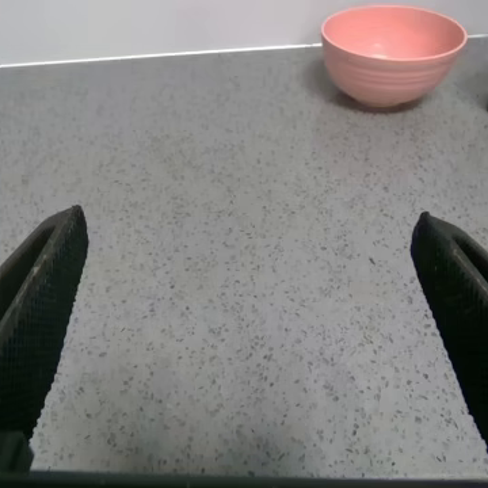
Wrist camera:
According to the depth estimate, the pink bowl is 20.1 inches from the camera.
